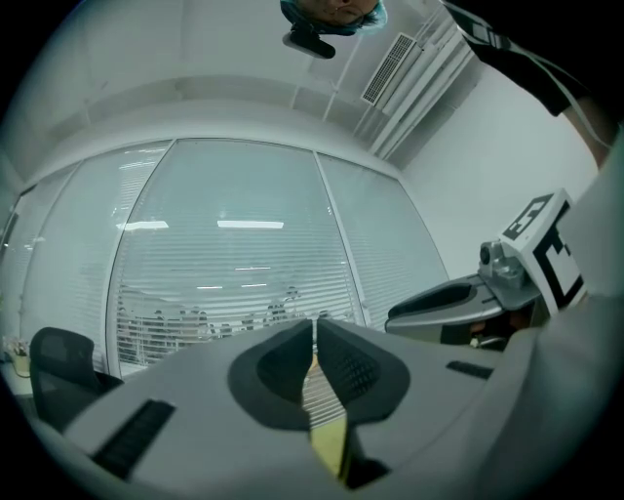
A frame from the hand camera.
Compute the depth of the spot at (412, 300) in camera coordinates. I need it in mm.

137 millimetres

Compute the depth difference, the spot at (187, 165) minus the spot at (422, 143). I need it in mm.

-549 millimetres

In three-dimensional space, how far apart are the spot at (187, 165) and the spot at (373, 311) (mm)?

1286 millimetres

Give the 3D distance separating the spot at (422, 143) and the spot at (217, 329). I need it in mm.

2263 millimetres

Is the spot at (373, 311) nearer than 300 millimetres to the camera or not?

nope

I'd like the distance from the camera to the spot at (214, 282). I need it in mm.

465 millimetres

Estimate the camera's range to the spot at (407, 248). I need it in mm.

918 millimetres

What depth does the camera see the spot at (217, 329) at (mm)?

403 millimetres

